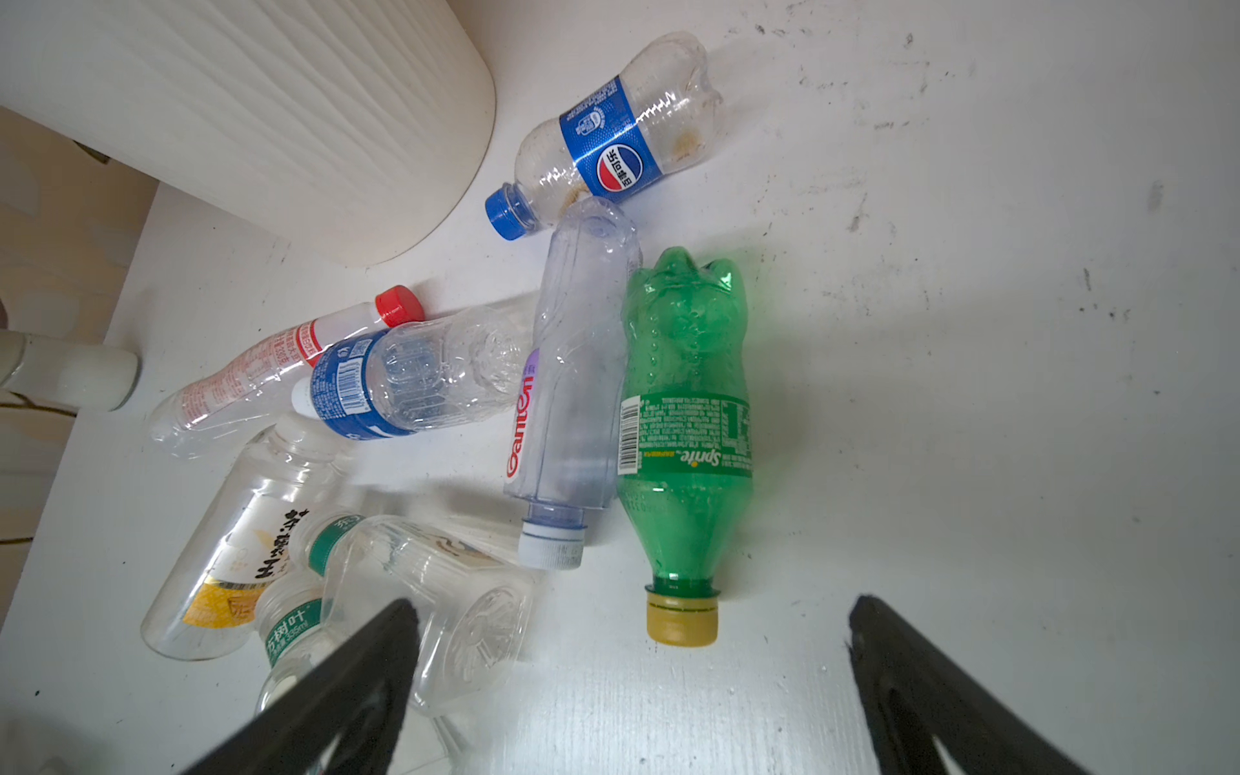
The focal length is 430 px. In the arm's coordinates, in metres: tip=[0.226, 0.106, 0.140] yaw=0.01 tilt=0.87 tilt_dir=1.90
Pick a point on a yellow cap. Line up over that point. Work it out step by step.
Yellow cap: pixel (682, 620)
Going straight down, the gripper lands at: (713, 584)
Gap right in the picture ≈ -0.011 m
Gap up in the picture ≈ -0.012 m
Picture right, in the arm's axes = (cos(yaw), sin(yaw)) = (cos(0.01), sin(0.01)) = (1.000, 0.010)
Picture up, in the arm's axes = (-sin(yaw), cos(yaw)) = (-0.010, 1.000)
Move = gap right · picture right + gap up · picture up = -0.011 · (1.000, 0.010) + (-0.012) · (-0.010, 1.000) = (-0.011, -0.012) m
New position = tip + move = (0.226, 0.106) + (-0.011, -0.012) = (0.215, 0.094) m
Length of the move = √((-0.011)² + (-0.012)²) = 0.016 m
Lined up before the move (within 0.02 m)? 0.016 < 0.02, so yes
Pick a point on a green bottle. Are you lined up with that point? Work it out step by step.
Green bottle: pixel (686, 469)
Going straight down, the gripper lands at: (713, 584)
Gap right in the picture ≈ -0.003 m
Gap up in the picture ≈ 0.041 m
Picture right, in the arm's axes = (cos(yaw), sin(yaw)) = (cos(0.01), sin(0.01)) = (1.000, 0.010)
Picture up, in the arm's axes = (-sin(yaw), cos(yaw)) = (-0.010, 1.000)
Move = gap right · picture right + gap up · picture up = -0.003 · (1.000, 0.010) + 0.041 · (-0.010, 1.000) = (-0.003, 0.041) m
New position = tip + move = (0.226, 0.106) + (-0.003, 0.041) = (0.223, 0.147) m
Length of the move = √((-0.003)² + 0.041²) = 0.041 m
Lined up (within 0.02 m)? 0.041 ≥ 0.02, so no
